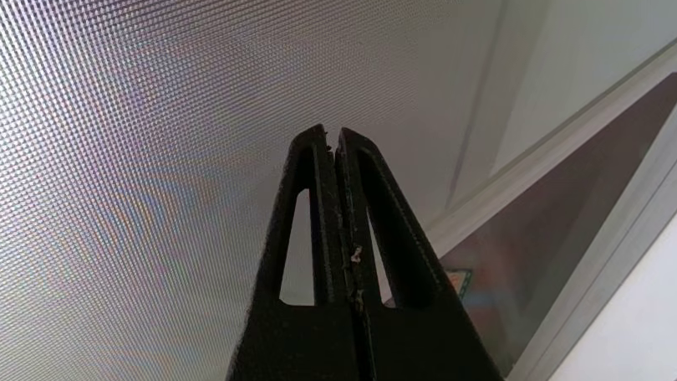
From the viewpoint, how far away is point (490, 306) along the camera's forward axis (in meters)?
0.790

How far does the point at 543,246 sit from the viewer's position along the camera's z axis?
26.70 inches

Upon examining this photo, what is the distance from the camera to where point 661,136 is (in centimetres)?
54.0

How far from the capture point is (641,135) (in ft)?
1.776

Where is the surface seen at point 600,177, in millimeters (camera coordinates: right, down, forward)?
(269, -14, 584)

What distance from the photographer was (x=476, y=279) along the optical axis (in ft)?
2.397

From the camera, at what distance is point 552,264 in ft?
2.322

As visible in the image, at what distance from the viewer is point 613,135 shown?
541mm

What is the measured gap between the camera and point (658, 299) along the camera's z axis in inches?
26.96

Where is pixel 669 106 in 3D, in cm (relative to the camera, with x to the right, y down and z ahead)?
(29.8, -7.7, 51.4)

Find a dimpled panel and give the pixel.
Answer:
(43, 108)
